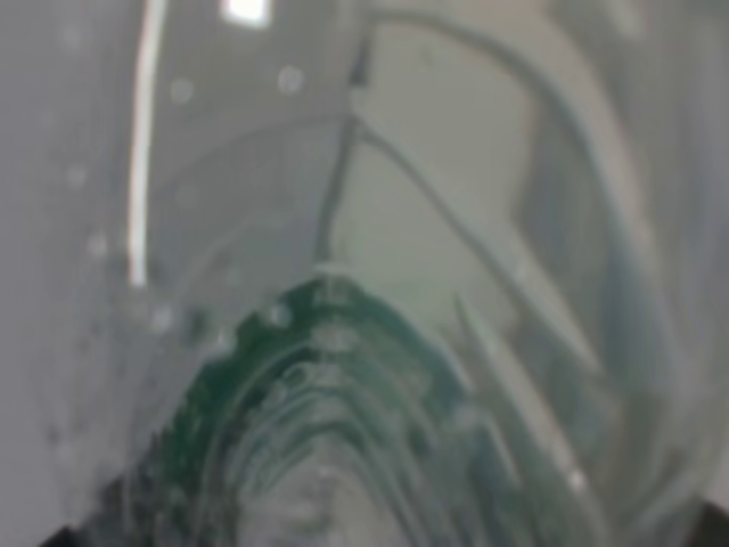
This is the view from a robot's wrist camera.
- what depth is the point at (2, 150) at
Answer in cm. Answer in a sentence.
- The point at (2, 150) sits 29.2 cm from the camera.
